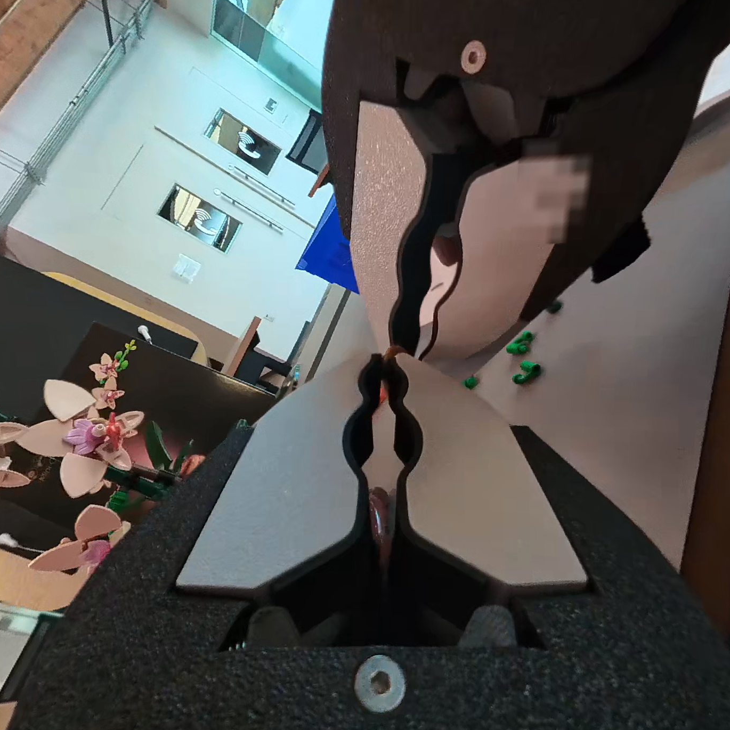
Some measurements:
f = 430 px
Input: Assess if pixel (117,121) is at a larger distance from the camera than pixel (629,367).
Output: yes
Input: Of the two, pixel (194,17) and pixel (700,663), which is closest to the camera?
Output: pixel (700,663)
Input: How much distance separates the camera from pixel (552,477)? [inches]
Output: 3.1 in
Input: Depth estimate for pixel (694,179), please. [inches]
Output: 7.5 in
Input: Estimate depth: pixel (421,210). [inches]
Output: 4.8 in
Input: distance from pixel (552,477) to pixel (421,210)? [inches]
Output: 3.1 in
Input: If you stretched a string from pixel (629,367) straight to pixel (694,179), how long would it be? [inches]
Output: 3.7 in
